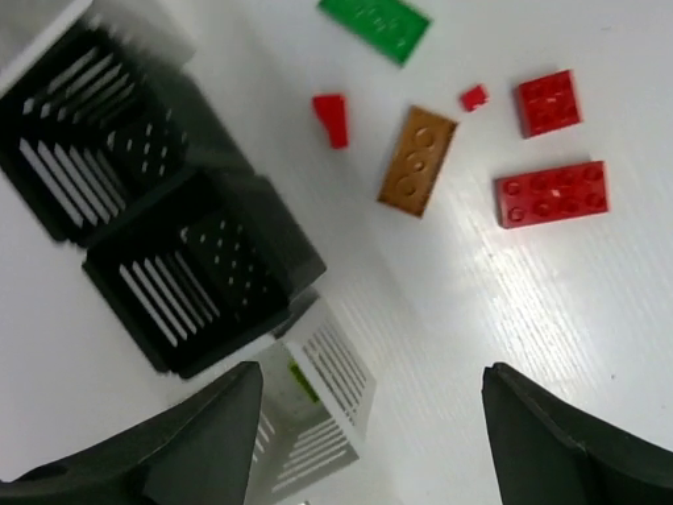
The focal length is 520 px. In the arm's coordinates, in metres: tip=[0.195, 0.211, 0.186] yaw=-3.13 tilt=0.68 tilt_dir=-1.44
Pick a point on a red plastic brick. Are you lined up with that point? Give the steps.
Red plastic brick: at (569, 191)
Spot straight below the gripper: (404, 272)
Error right in the picture ≈ 0.101 m
Error up in the picture ≈ 0.053 m
Picture right, in the arm's axes = (cos(yaw), sin(yaw)) = (cos(-3.13), sin(-3.13)) = (-1.000, -0.012)
Picture up, in the arm's axes = (-sin(yaw), cos(yaw)) = (0.012, -1.000)
Move = error right × picture right + error up × picture up = 0.101 × (-1.000, -0.012) + 0.053 × (0.012, -1.000) = (-0.100, -0.054) m
Target = tip + move = (0.195, 0.211) + (-0.100, -0.054) = (0.095, 0.157) m
Length of the move = √((-0.100)² + (-0.054)²) = 0.114 m
Lined up (within 0.02 m)? 0.114 ≥ 0.02, so no
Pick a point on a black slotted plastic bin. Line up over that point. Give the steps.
Black slotted plastic bin: at (203, 268)
Spot straight below the gripper: (404, 272)
Error right in the picture ≈ -0.138 m
Error up in the picture ≈ 0.004 m
Picture right, in the arm's axes = (cos(yaw), sin(yaw)) = (cos(-3.13), sin(-3.13)) = (-1.000, -0.012)
Picture up, in the arm's axes = (-sin(yaw), cos(yaw)) = (0.012, -1.000)
Move = error right × picture right + error up × picture up = -0.138 × (-1.000, -0.012) + 0.004 × (0.012, -1.000) = (0.138, -0.002) m
Target = tip + move = (0.195, 0.211) + (0.138, -0.002) = (0.333, 0.209) m
Length of the move = √(0.138² + (-0.002)²) = 0.138 m
Lined up before the move (within 0.02 m)? 0.138 ≥ 0.02, so no
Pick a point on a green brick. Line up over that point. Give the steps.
Green brick: at (354, 0)
Spot straight below the gripper: (404, 272)
Error right in the picture ≈ -0.029 m
Error up in the picture ≈ 0.167 m
Picture right, in the arm's axes = (cos(yaw), sin(yaw)) = (cos(-3.13), sin(-3.13)) = (-1.000, -0.012)
Picture up, in the arm's axes = (-sin(yaw), cos(yaw)) = (0.012, -1.000)
Move = error right × picture right + error up × picture up = -0.029 × (-1.000, -0.012) + 0.167 × (0.012, -1.000) = (0.031, -0.167) m
Target = tip + move = (0.195, 0.211) + (0.031, -0.167) = (0.226, 0.044) m
Length of the move = √(0.031² + (-0.167)²) = 0.170 m
Lined up before the move (within 0.02 m)? 0.170 ≥ 0.02, so no
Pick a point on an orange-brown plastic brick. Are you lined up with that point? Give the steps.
Orange-brown plastic brick: at (428, 132)
Spot straight below the gripper: (404, 272)
Error right in the picture ≈ 0.015 m
Error up in the picture ≈ 0.090 m
Picture right, in the arm's axes = (cos(yaw), sin(yaw)) = (cos(-3.13), sin(-3.13)) = (-1.000, -0.012)
Picture up, in the arm's axes = (-sin(yaw), cos(yaw)) = (0.012, -1.000)
Move = error right × picture right + error up × picture up = 0.015 × (-1.000, -0.012) + 0.090 × (0.012, -1.000) = (-0.014, -0.090) m
Target = tip + move = (0.195, 0.211) + (-0.014, -0.090) = (0.181, 0.121) m
Length of the move = √((-0.014)² + (-0.090)²) = 0.091 m
Lined up (within 0.02 m)? 0.091 ≥ 0.02, so no
